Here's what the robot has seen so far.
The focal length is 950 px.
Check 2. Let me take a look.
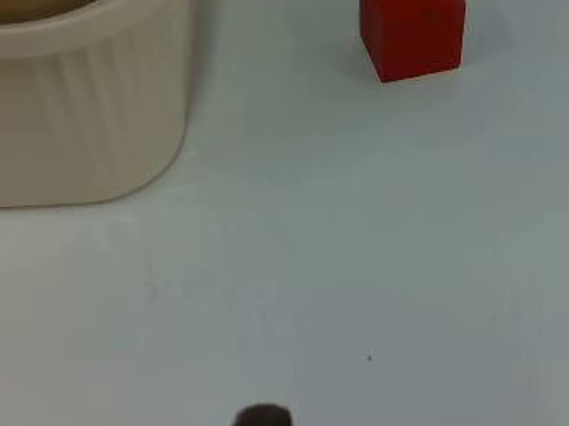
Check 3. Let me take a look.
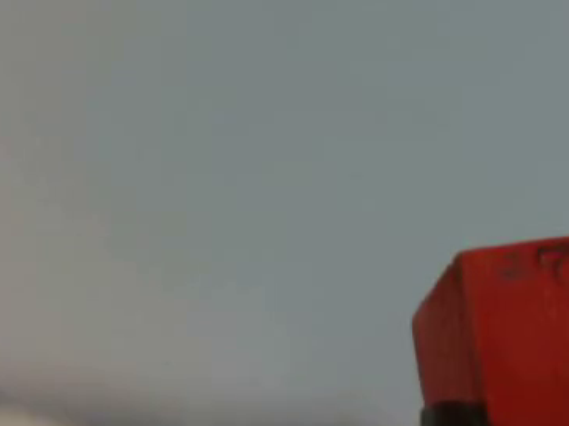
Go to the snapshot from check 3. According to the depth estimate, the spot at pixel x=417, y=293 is 0.543 m from the camera.
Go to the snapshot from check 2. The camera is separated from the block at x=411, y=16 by 0.522 m.
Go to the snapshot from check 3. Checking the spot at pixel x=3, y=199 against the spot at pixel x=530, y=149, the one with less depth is the spot at pixel x=530, y=149.
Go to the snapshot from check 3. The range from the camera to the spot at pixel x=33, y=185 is 0.529 m.
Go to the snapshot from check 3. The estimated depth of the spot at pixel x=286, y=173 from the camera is 0.496 m.
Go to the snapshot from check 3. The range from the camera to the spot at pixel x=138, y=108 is 0.482 m.
